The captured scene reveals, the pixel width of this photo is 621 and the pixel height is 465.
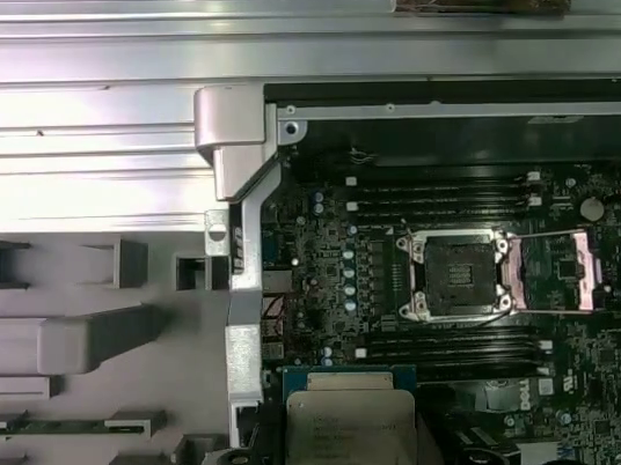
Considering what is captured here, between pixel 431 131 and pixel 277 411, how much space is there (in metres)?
0.20

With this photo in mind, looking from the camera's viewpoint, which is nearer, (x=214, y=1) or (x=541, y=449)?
(x=541, y=449)

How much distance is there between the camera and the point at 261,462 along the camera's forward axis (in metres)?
0.11

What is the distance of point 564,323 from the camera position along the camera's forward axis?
0.37 m

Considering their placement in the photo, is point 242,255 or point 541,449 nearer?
point 242,255

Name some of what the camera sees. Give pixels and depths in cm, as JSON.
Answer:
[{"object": "grey plastic tray", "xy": [68, 348], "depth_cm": 24.4}, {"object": "cpu", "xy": [348, 437], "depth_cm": 14.7}]

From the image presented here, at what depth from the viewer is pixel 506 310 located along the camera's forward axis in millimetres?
367

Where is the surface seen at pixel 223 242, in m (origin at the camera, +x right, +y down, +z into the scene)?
(-0.045, 0.005, 0.241)

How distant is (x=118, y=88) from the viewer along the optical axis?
1.333 ft

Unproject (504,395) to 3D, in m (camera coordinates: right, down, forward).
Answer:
(0.159, 0.134, 0.366)

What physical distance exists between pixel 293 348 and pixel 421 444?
235 millimetres

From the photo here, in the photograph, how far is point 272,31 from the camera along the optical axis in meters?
0.41

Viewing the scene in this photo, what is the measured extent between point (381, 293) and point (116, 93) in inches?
11.25

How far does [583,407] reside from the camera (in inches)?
14.37

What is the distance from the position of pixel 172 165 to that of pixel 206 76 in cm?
8.4

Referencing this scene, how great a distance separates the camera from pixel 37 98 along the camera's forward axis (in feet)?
1.33

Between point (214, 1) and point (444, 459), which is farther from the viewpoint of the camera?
point (214, 1)

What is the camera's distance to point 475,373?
366 mm
